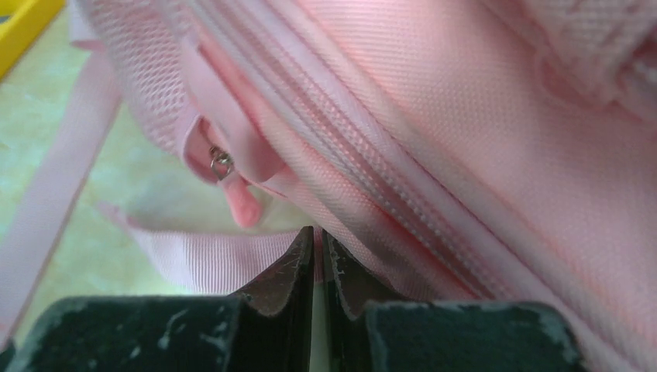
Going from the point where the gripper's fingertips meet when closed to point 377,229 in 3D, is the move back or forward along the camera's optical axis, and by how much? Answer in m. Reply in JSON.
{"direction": "back", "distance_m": 0.045}

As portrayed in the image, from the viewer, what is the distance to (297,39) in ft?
0.323

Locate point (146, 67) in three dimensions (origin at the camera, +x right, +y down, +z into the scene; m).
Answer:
(-0.070, -0.047, 0.128)

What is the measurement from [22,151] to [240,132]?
0.193 m

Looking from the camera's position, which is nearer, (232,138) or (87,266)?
(232,138)

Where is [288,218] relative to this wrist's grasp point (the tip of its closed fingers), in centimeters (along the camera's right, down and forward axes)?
(-1.5, -0.6, 1.0)

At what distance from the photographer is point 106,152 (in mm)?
199

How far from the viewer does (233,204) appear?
16.2cm

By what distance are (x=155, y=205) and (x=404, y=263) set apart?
0.138 m

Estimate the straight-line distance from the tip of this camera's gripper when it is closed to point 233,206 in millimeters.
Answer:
45

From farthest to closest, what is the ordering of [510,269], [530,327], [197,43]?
[197,43] > [510,269] > [530,327]

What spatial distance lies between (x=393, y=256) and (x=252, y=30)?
0.082 meters

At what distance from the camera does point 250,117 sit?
0.372ft

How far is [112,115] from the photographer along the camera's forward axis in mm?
210

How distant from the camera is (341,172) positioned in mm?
102

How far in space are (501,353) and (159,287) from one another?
163 mm

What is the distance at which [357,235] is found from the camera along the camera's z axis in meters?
0.110

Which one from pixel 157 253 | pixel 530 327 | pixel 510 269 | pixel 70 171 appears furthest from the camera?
pixel 70 171

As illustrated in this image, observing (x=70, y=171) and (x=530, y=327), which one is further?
(x=70, y=171)

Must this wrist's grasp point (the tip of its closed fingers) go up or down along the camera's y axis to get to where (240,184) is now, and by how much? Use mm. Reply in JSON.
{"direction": "up", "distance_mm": 22}

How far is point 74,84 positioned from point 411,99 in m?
0.245

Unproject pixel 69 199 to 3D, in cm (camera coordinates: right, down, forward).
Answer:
(-14.9, 0.6, 19.0)

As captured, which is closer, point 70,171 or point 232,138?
point 232,138

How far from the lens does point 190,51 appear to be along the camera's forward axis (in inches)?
4.53

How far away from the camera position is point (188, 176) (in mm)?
181

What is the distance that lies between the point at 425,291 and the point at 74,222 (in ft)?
0.618

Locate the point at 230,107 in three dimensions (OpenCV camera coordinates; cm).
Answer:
(-3.4, -2.8, 11.4)
